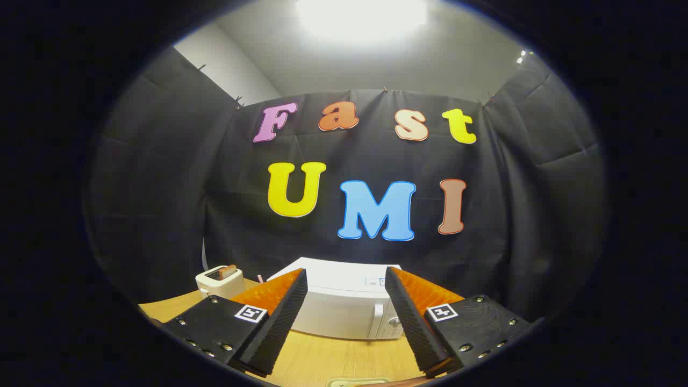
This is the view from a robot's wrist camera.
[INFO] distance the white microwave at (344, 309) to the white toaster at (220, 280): 43.4 cm.
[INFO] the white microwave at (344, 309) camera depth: 37.7 cm.
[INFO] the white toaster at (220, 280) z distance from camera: 42.2 cm.
